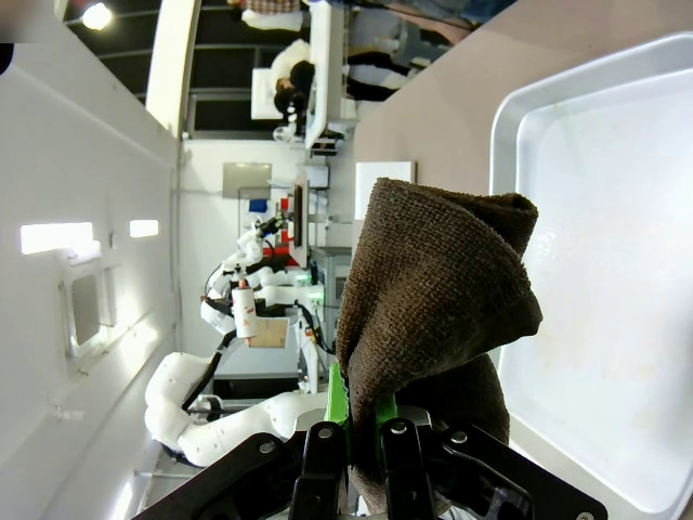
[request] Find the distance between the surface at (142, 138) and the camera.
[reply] About 3.95 m.
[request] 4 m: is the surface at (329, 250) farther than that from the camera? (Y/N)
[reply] N.
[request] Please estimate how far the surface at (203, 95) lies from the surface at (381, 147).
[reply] About 5.62 m.
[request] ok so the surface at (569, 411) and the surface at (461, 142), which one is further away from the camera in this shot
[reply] The surface at (461, 142).
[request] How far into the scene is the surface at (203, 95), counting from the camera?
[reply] About 5.42 m.
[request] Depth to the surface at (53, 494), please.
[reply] About 1.70 m.
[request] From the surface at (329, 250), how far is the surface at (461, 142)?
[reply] About 2.19 m.
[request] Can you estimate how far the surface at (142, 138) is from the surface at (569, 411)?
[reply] About 4.73 m.
